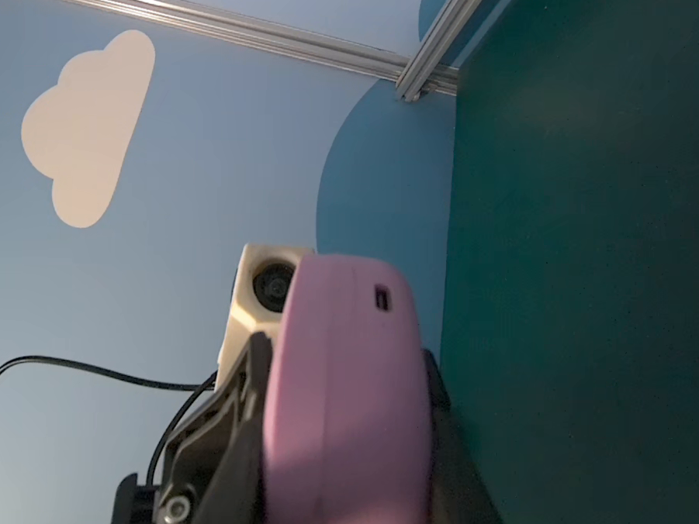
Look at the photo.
Seen from the camera, point (48, 112) lies further off than point (334, 398) by about 650 millimetres.
By my estimate, point (669, 521) is 371 millimetres from the camera.
The camera depth at point (526, 113) is 602 millimetres.
Depth-wise, of point (178, 377) and point (661, 360), the nearer is point (661, 360).
Point (22, 308) sits 707 millimetres from the camera.
As the crow flies, point (22, 308) to point (48, 112) is 266 millimetres.
